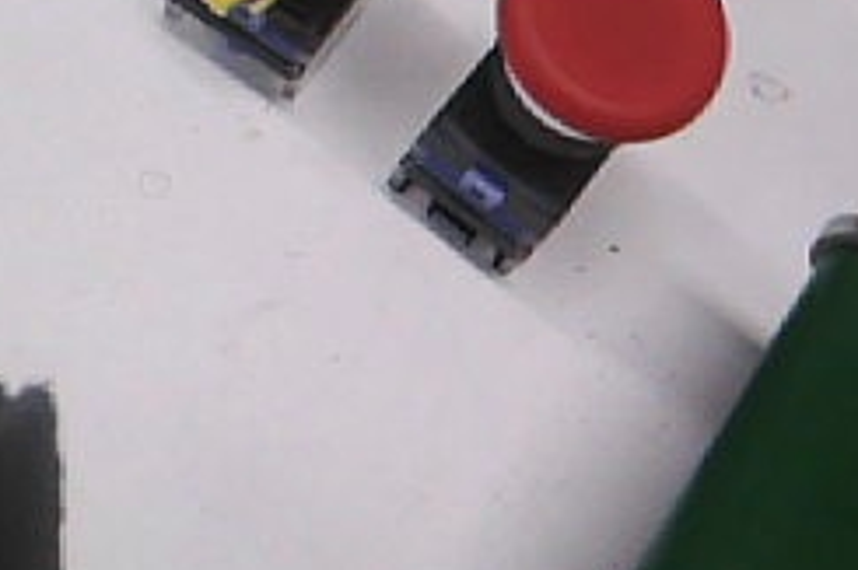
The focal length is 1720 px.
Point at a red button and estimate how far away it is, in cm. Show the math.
Position in the image: (614, 15)
Edges: (499, 29), (726, 29)
Apparent span = 726 - 499 = 227 px
Real span: about 3.7 cm
Distance = focal length * real span / apparent span = 1720 * 3.7 / 227 = 28.0 cm
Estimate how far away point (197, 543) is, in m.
0.287
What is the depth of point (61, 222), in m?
0.299
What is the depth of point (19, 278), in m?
0.293
